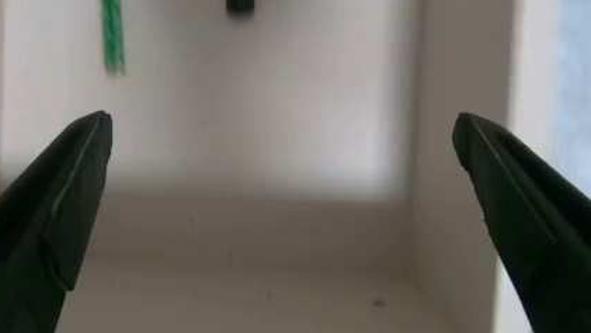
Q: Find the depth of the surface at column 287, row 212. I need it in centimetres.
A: 37.0 cm.
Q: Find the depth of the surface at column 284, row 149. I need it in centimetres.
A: 36.7 cm.
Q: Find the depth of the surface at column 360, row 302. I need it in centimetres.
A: 31.8 cm.
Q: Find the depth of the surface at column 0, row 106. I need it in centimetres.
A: 33.7 cm.
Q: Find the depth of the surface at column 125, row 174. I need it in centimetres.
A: 35.4 cm.
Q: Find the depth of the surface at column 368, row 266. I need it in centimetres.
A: 37.8 cm.
